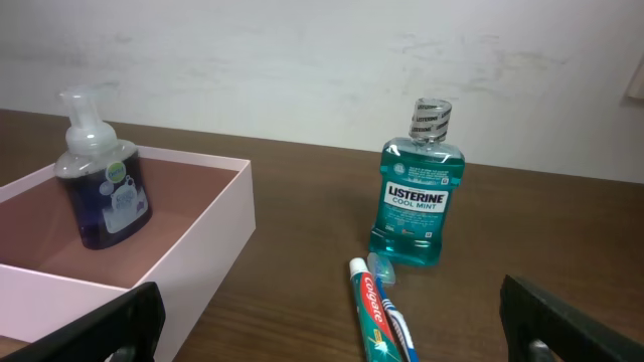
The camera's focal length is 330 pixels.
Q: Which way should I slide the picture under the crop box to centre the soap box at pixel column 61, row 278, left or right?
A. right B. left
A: A
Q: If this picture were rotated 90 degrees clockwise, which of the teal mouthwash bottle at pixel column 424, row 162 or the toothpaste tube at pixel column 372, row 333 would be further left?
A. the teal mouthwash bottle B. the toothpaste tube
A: B
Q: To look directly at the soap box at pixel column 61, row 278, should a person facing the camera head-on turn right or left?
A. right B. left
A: A
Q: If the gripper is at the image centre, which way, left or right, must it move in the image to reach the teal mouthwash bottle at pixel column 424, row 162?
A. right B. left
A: A
